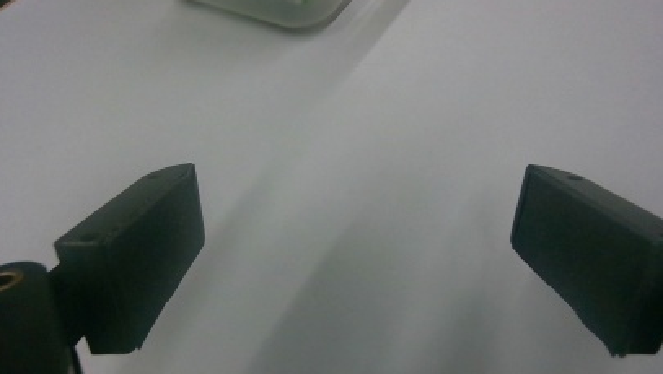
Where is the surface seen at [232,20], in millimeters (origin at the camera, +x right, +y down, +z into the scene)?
(-61, -103, 218)

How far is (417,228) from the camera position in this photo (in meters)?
0.13

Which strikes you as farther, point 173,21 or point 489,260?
point 173,21

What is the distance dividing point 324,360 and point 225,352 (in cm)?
3.4

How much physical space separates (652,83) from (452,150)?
84mm

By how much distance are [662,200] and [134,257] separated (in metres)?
0.16

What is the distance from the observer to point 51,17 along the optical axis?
0.27 m

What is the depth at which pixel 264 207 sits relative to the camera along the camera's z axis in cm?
14.5

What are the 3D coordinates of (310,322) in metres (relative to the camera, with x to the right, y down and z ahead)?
(-0.007, 0.046, 0.118)

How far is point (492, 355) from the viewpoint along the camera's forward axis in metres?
0.10

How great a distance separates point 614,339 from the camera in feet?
0.21

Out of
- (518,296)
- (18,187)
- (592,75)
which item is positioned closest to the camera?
(518,296)

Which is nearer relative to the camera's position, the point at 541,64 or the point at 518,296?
the point at 518,296

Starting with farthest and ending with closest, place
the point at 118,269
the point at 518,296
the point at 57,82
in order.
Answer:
1. the point at 57,82
2. the point at 518,296
3. the point at 118,269

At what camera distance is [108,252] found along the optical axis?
0.06 meters

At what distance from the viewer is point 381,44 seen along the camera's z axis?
181 millimetres

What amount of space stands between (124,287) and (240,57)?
160 mm

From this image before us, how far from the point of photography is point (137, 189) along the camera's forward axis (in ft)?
0.27

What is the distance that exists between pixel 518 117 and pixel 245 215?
119mm

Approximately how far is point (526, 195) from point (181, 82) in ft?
0.60

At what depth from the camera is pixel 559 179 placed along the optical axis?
7.8 centimetres

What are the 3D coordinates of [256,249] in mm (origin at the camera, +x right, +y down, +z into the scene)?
(-29, 24, 136)

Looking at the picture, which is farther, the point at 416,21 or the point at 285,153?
the point at 416,21
